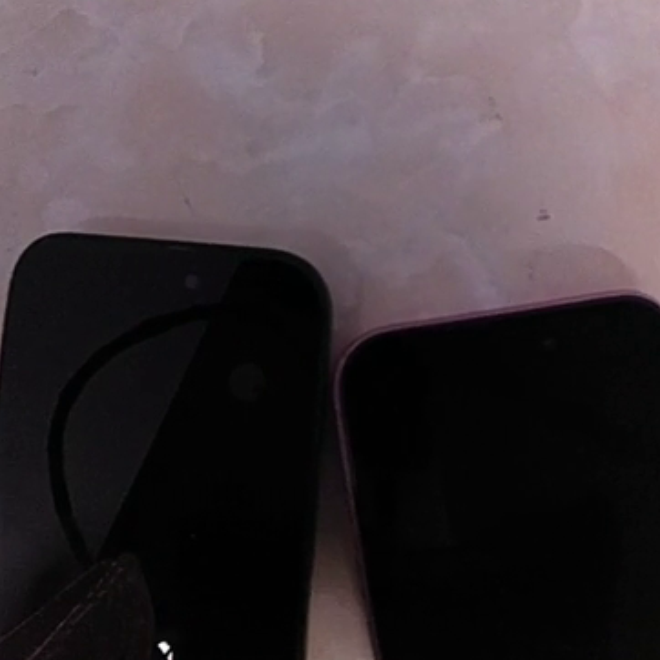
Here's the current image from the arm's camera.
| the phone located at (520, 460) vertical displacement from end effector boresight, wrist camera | 0.3 centimetres up |
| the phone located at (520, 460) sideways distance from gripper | 2.2 centimetres right |
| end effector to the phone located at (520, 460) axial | 3.0 centimetres |
